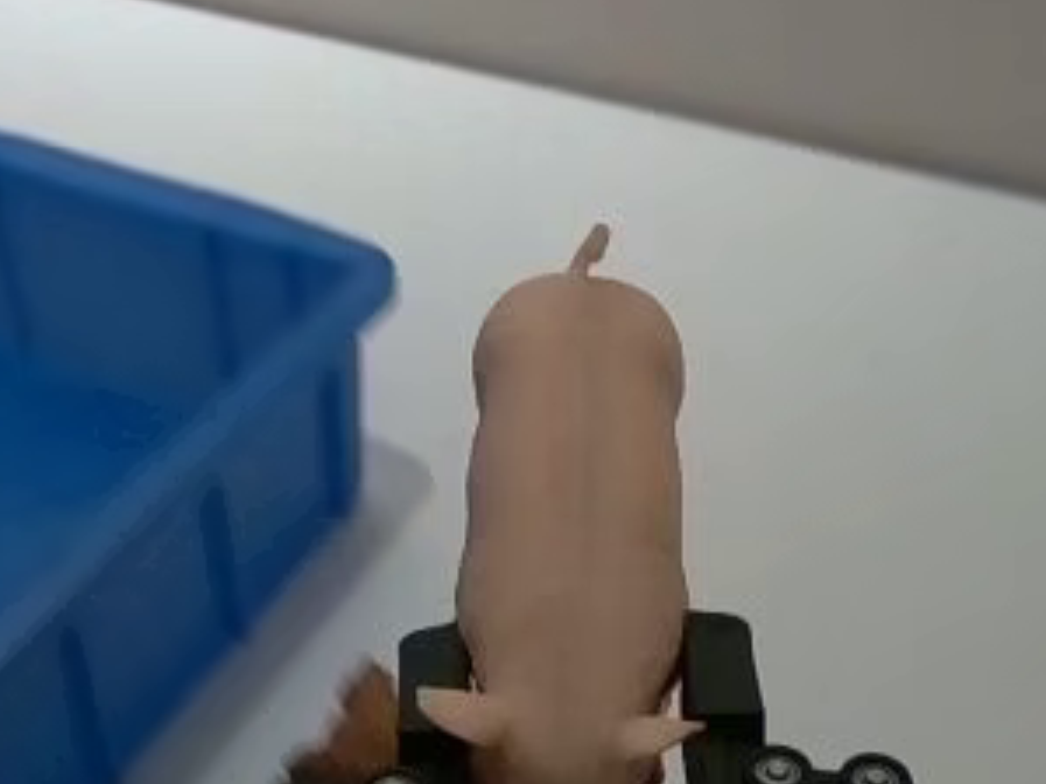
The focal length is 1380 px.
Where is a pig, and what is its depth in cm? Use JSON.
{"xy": [568, 579], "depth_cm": 16.1}
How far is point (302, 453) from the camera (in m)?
0.324
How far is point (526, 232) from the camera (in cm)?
47.6
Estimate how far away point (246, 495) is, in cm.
30.3
